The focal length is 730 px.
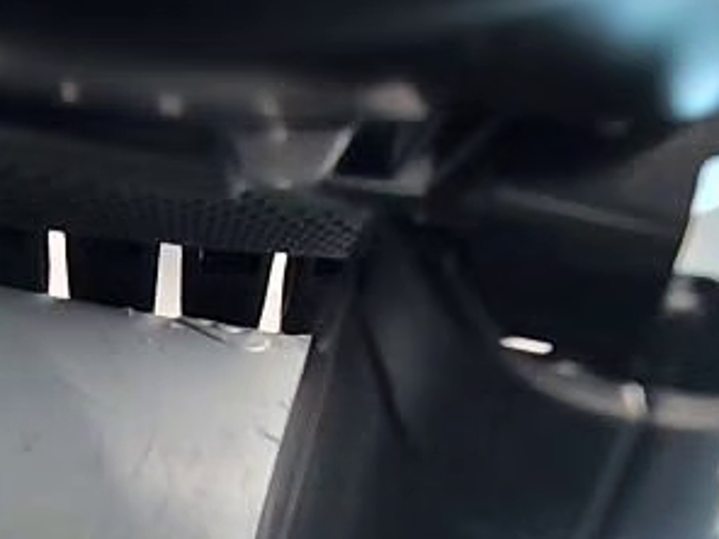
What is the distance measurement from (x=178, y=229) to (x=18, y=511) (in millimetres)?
40

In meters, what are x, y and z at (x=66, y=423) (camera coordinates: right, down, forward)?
(-0.037, 0.019, 0.087)

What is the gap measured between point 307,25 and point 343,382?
0.079 ft

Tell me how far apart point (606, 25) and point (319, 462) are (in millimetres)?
34

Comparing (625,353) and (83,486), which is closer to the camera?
(625,353)

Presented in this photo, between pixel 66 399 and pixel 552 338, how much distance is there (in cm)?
6.2

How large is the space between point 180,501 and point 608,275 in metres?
0.060

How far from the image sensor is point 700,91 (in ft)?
0.177

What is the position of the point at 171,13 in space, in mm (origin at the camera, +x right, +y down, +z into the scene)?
(-11, -15, 46)

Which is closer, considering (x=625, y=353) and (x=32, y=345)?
(x=625, y=353)

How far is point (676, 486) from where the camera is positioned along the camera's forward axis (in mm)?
49

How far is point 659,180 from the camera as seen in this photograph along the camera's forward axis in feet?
0.177

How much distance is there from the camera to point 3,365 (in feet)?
0.288

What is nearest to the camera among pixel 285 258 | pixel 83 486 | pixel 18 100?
pixel 18 100

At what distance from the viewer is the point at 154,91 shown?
48 millimetres

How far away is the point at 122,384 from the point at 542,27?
0.066m

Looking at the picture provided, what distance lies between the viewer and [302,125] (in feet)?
0.170

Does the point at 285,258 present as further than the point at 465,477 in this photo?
Yes

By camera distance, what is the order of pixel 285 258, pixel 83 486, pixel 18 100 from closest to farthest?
pixel 18 100 → pixel 83 486 → pixel 285 258

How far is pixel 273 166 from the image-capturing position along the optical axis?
0.181 feet

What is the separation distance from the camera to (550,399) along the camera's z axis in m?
0.049

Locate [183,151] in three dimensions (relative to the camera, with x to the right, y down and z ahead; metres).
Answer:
(-0.012, -0.008, 0.053)

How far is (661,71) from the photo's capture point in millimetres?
52
